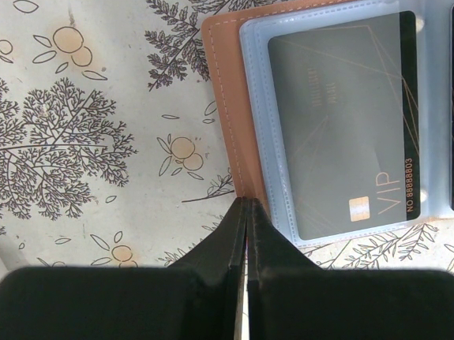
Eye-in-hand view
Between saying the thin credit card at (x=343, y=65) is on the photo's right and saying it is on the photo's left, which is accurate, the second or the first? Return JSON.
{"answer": "the first"}
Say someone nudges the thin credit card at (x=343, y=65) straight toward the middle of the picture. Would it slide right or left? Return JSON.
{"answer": "left"}
